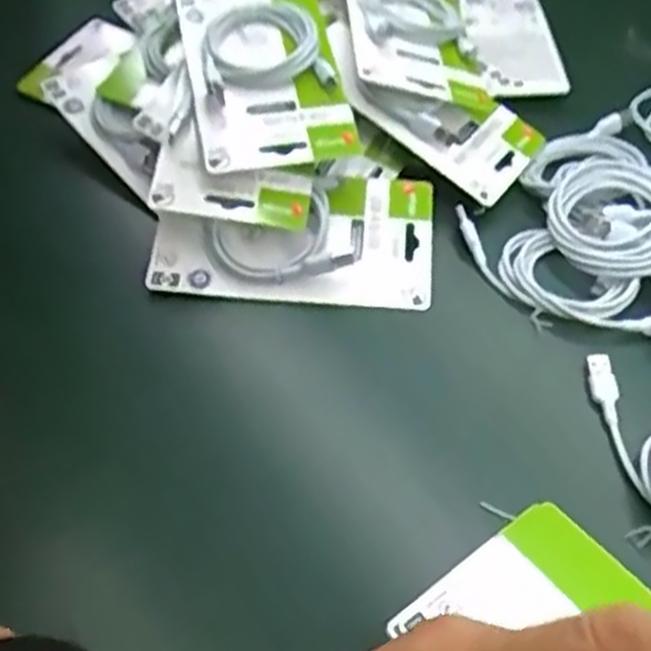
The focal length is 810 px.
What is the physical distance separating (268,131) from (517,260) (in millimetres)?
181

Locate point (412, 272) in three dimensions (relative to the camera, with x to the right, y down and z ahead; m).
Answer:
(0.056, -0.034, 0.523)

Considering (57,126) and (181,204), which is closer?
(181,204)

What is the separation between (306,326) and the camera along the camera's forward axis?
1.738 ft

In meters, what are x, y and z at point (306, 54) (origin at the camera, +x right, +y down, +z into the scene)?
(-0.012, -0.175, 0.530)

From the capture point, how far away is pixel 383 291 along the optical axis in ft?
1.694

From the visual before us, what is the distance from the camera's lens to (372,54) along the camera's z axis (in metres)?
0.547

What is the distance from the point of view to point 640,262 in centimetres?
50.9

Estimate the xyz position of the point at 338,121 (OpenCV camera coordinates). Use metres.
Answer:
(0.008, -0.128, 0.515)

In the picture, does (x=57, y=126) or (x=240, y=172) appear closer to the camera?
(x=240, y=172)

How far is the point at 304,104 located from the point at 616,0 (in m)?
0.383

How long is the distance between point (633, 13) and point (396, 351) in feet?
1.383

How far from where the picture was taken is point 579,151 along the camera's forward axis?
1.970 ft

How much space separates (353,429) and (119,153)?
0.250m

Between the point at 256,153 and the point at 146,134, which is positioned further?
the point at 146,134

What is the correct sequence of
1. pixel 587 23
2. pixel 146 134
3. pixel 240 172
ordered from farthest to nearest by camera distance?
pixel 587 23
pixel 146 134
pixel 240 172

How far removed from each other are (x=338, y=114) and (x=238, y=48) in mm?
81

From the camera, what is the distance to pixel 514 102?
62.7 centimetres

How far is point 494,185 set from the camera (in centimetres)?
57.0

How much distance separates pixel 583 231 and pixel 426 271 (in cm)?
10.8

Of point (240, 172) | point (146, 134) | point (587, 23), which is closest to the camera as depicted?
point (240, 172)

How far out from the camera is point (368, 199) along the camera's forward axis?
540 millimetres

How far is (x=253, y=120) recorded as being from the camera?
0.524 meters
